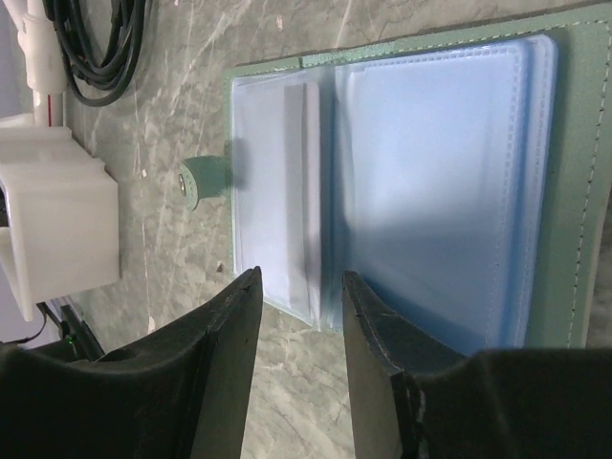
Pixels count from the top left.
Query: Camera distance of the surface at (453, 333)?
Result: 117 millimeters.
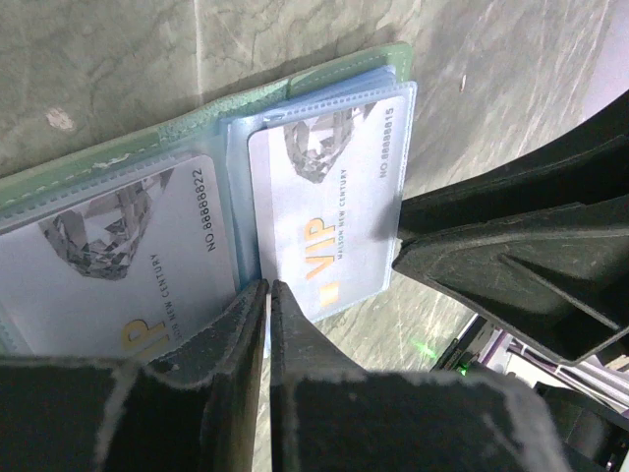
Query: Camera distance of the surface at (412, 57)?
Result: 170 millimeters.
